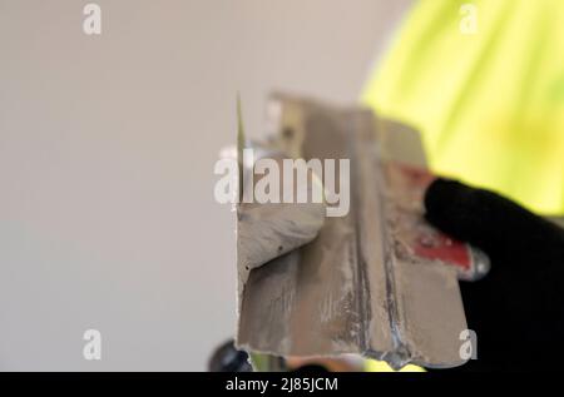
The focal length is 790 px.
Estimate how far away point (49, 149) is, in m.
0.624
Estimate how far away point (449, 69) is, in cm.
81.0
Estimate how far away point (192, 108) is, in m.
0.733
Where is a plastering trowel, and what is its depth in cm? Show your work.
Position in the image: (355, 253)
Edge pixels: (327, 105), (377, 358)
Size in pixels = √((377 - 327)² + (358 - 105)²) = 258 px
Physical size ≈ 20.0 cm
Depth = focal length × physical size / size in pixels = 790 × 20.0 / 258 = 61.2 cm
